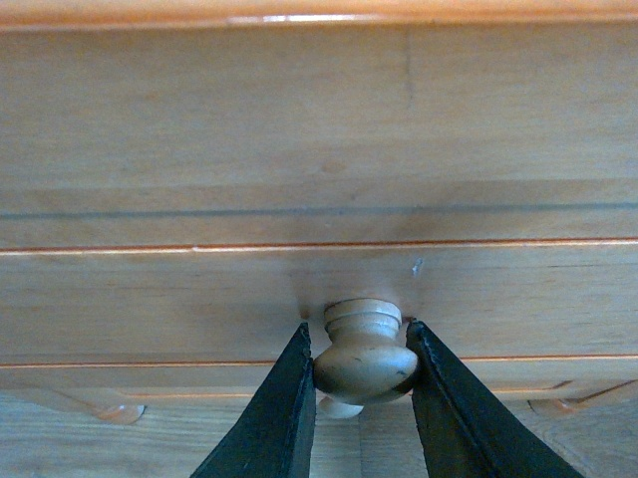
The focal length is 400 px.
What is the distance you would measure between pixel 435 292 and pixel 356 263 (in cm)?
2.2

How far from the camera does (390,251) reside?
6.8cm

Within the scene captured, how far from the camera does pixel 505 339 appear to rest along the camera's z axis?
109mm

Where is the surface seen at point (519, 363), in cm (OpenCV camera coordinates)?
(6.7, 4.1, 13.3)

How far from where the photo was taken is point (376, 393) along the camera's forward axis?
8.1 cm

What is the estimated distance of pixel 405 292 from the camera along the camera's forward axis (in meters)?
0.08

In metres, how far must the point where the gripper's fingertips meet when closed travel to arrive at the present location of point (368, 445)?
0.33

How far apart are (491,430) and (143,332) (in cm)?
8.4

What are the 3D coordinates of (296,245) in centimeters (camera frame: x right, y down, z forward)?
(-0.4, 0.0, 6.7)

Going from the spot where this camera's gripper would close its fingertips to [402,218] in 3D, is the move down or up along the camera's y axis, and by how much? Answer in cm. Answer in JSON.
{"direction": "up", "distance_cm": 2.6}

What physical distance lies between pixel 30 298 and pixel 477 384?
91 millimetres

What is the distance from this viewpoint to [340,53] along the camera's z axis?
0.126ft

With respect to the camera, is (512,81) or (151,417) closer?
(512,81)

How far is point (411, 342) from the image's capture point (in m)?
0.09

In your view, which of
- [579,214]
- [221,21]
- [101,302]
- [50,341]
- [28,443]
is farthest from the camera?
[28,443]

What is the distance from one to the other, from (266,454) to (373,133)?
50mm

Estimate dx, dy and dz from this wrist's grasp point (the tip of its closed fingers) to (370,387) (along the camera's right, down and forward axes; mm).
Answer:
(2, 7, -20)

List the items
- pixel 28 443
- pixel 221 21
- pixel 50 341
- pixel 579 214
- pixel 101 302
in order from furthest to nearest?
pixel 28 443 → pixel 50 341 → pixel 101 302 → pixel 579 214 → pixel 221 21

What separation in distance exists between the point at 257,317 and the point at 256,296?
0.042ft

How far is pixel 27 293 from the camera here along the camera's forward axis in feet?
0.26

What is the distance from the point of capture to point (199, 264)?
0.07m

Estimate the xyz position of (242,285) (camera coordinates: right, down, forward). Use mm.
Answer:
(-15, 8, 78)

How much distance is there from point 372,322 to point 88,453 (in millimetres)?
414

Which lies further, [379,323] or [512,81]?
[379,323]

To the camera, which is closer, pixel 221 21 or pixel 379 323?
pixel 221 21

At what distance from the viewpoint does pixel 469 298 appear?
3.38 inches

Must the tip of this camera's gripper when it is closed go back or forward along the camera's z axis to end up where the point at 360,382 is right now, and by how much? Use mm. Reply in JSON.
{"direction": "back", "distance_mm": 21}
